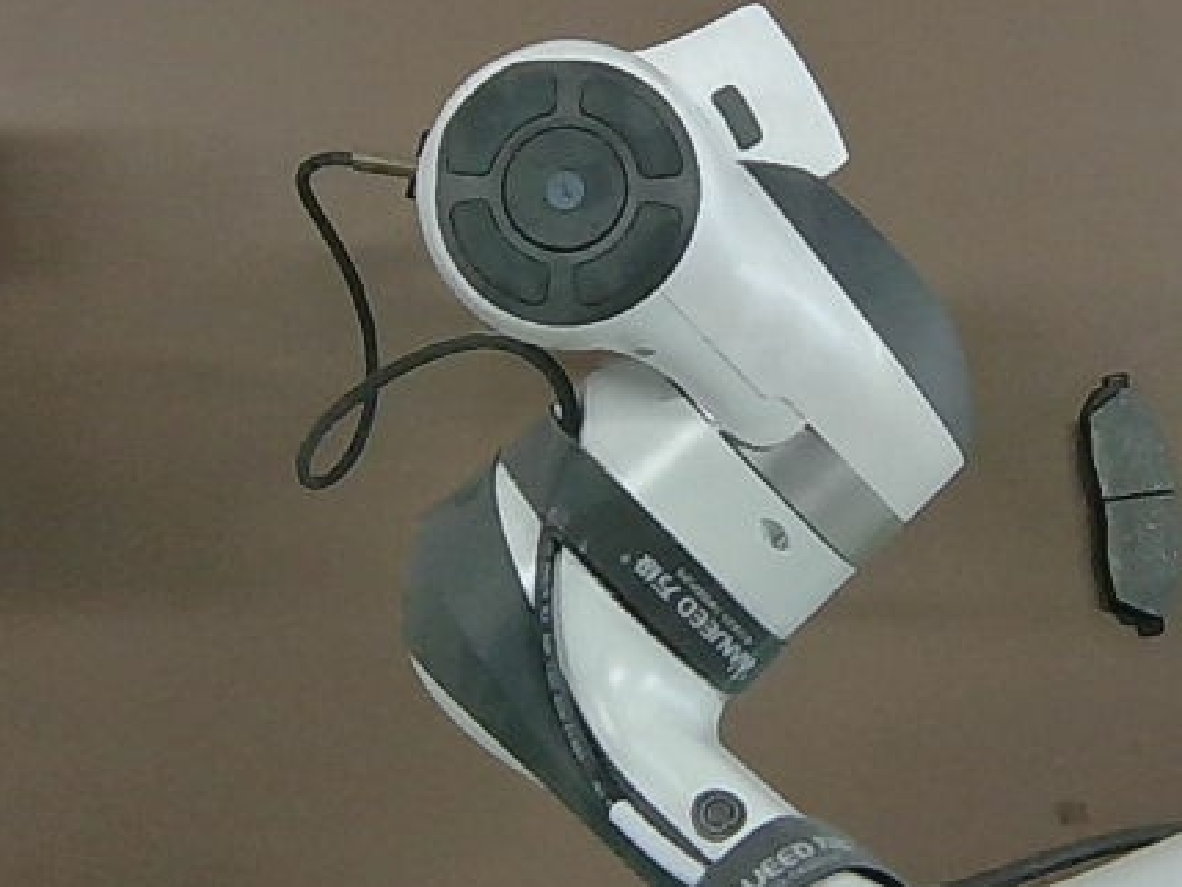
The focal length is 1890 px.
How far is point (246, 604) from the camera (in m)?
0.858
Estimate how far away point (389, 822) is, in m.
0.849
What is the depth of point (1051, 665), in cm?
85.7
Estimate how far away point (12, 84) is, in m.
0.887
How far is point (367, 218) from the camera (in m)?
0.885
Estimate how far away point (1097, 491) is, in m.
0.862
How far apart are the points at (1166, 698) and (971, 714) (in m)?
0.089
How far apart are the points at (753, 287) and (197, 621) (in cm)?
46.1
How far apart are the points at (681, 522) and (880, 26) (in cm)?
42.8
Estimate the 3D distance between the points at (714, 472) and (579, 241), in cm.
8.0
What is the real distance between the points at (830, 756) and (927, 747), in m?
0.044
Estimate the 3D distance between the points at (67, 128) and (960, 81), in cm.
42.2
